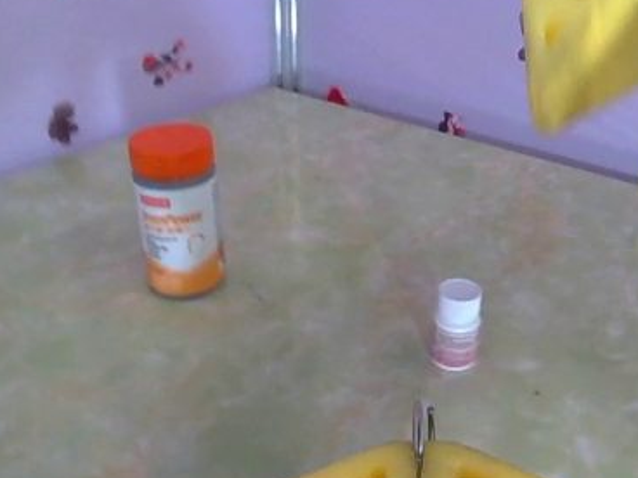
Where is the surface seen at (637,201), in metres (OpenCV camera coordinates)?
(0.300, -0.035, 0.609)

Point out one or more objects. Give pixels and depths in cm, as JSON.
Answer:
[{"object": "orange-capped bottle", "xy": [177, 210], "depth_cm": 44.1}]

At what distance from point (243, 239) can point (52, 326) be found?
0.154m

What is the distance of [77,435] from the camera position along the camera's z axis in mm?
373

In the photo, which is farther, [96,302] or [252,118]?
[252,118]

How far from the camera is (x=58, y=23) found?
0.673 m

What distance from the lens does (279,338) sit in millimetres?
441

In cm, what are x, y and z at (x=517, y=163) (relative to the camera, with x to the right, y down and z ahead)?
(20.5, -7.8, 68.4)

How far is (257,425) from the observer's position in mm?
375

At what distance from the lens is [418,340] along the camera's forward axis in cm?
43.6

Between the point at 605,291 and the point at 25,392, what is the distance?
0.383 metres

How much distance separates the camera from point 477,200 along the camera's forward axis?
61.2 centimetres

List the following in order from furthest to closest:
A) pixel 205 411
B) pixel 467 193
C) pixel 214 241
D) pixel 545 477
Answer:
pixel 467 193 → pixel 214 241 → pixel 205 411 → pixel 545 477

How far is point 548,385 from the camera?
39.5cm

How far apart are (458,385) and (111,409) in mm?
194

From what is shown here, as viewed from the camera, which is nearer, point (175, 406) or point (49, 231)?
point (175, 406)

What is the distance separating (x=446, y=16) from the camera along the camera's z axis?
0.764 meters

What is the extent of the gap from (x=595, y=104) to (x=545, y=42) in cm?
2.0
